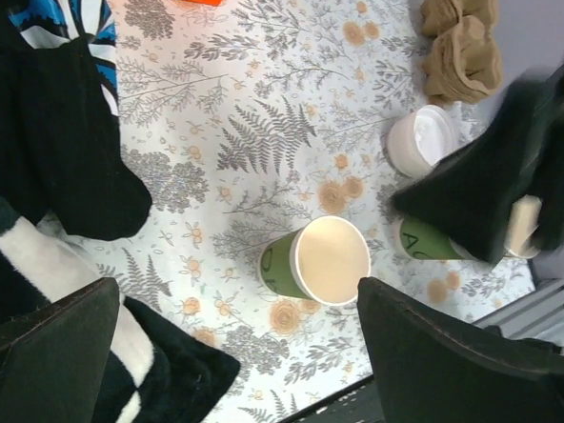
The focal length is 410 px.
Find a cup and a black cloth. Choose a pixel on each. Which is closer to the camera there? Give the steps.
Cup: at (315, 262), depth ≈ 42.9 cm
Black cloth: at (29, 90), depth ≈ 30.5 cm
Depths: 30.5 < 42.9
Closer: black cloth
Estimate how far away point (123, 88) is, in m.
0.449
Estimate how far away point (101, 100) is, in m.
0.365
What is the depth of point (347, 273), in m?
0.419
